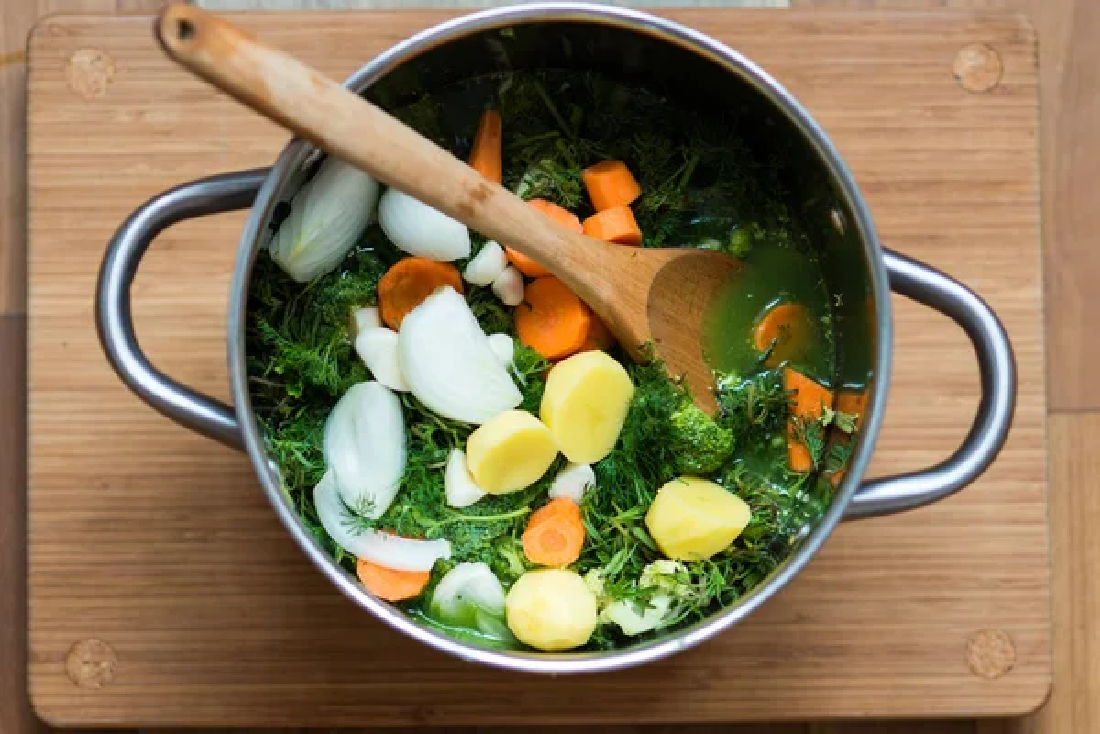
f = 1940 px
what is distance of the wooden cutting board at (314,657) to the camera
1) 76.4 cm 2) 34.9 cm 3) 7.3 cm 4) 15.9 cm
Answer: 1)
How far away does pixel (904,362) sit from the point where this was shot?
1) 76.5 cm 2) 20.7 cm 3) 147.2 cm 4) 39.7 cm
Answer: 1)
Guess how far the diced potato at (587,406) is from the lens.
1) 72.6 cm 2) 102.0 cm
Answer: 1)
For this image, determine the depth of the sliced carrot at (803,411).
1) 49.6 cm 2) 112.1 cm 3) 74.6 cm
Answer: 3)
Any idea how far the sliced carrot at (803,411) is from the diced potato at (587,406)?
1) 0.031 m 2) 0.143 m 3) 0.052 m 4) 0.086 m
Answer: 4)
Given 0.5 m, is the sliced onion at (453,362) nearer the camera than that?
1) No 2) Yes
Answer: 1)
